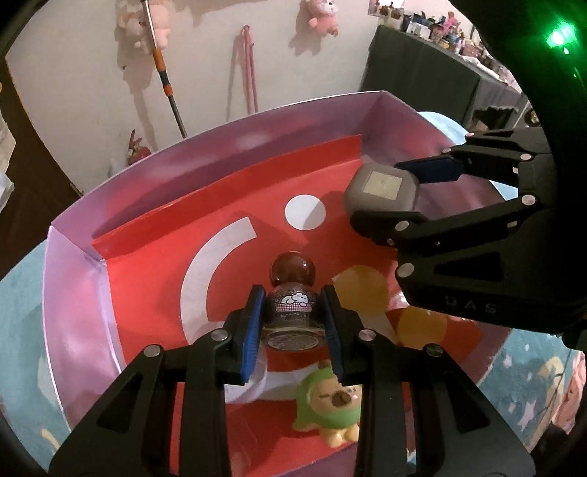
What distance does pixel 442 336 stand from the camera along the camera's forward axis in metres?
0.111

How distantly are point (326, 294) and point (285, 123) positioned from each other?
0.122m

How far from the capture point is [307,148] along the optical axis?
17.1 cm

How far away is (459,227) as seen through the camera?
0.073 meters

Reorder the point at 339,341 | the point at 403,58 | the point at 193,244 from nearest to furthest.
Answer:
the point at 339,341
the point at 193,244
the point at 403,58

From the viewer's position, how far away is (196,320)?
0.442 ft

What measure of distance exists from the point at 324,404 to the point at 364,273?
82mm

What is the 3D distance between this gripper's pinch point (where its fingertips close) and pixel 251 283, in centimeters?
3.2

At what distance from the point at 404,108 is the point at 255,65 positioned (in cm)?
92.0

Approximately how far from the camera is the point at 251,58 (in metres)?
0.730

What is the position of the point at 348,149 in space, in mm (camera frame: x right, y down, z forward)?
(51, -76, 188)

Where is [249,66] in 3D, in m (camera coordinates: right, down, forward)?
(-0.180, -0.726, 0.761)

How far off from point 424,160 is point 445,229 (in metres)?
0.074

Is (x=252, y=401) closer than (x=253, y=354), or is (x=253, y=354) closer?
(x=253, y=354)

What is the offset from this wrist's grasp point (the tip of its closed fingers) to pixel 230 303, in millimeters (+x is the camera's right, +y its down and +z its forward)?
(-40, 10, 11)

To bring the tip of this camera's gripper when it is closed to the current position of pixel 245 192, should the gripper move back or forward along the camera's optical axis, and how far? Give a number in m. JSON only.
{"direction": "forward", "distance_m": 0.042}

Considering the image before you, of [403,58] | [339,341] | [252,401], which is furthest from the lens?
[403,58]

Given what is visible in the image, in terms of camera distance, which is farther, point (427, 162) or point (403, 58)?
point (403, 58)

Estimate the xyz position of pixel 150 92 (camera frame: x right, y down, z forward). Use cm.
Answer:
(-58.7, -60.0, 67.1)

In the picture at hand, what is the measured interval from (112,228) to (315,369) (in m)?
0.179

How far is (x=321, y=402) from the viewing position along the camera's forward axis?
8.8 centimetres

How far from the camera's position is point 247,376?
67 millimetres

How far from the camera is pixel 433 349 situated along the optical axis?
6.4cm

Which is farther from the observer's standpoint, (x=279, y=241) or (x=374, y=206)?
(x=279, y=241)

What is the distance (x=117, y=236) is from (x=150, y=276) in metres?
0.042

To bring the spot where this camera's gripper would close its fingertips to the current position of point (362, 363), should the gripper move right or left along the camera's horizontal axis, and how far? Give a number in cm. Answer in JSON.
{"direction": "right", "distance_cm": 2.5}

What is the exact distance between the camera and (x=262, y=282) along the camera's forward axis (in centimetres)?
14.9
